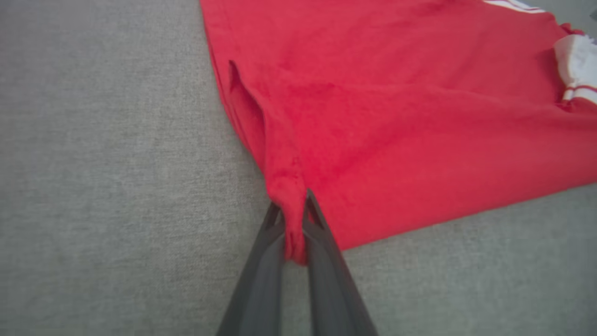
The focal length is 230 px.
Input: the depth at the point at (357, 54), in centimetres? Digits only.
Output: 15.9
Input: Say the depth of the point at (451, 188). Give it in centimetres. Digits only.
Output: 13.0
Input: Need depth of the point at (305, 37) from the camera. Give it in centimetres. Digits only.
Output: 16.0
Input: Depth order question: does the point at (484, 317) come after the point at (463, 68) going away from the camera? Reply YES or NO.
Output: NO
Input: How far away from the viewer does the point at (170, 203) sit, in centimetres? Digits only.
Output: 10.7
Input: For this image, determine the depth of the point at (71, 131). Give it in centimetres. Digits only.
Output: 11.2
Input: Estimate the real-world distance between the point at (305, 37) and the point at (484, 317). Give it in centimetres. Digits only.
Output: 20.4
